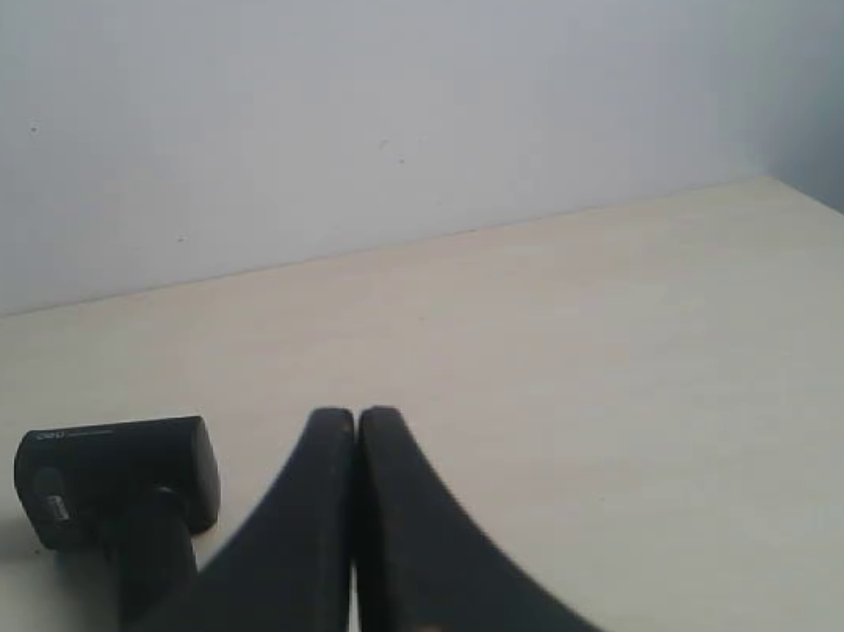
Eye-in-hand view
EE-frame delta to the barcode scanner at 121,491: left: 4.5 inches, down: 7.0 inches, forward: 8.8 inches
